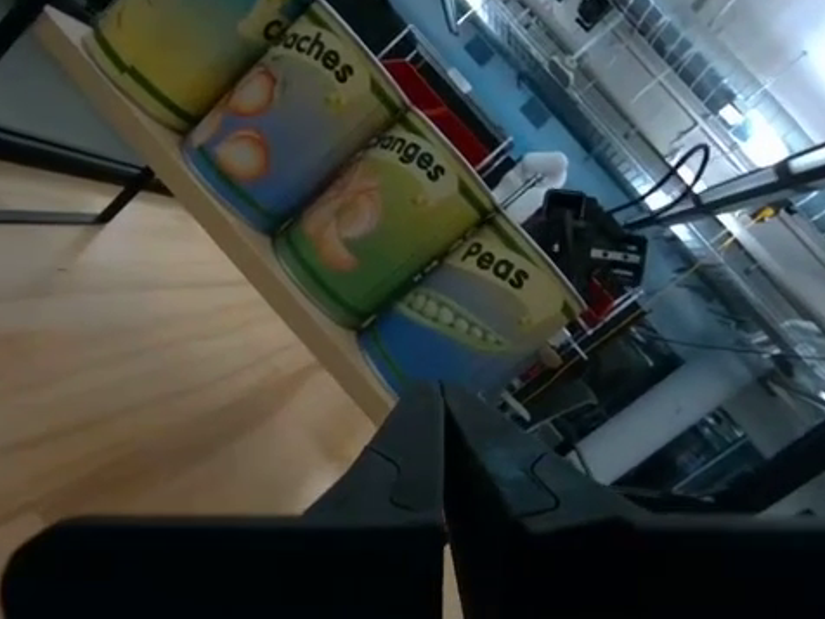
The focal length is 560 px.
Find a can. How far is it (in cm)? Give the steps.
Pixel: (406, 201)
Endpoints: (304, 289), (458, 154)
Span in the image = √((458 - 304)² + (289 - 154)²) = 205 px
True span ≈ 9.6 cm
Distance from the camera = focal length · true span / span in the image = 560 · 9.6 / 205 = 26.2 cm
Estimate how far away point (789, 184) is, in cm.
318.9
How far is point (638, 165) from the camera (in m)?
4.09
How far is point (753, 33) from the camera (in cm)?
316.0
